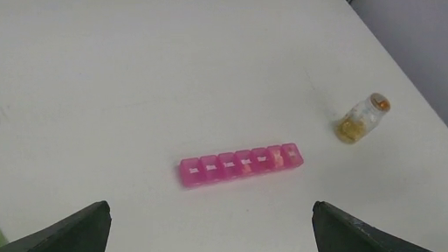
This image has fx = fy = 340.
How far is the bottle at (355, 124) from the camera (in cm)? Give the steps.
True size ≈ 10.2 cm
Endpoints: (340, 139), (385, 97)
Size in pixels = √((385 - 340)² + (139 - 97)²) = 62 px
Depth = focal length × true size / size in pixels = 340 × 10.2 / 62 = 55.9 cm
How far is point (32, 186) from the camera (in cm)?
42.1
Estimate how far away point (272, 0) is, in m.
0.781
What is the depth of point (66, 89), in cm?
50.3
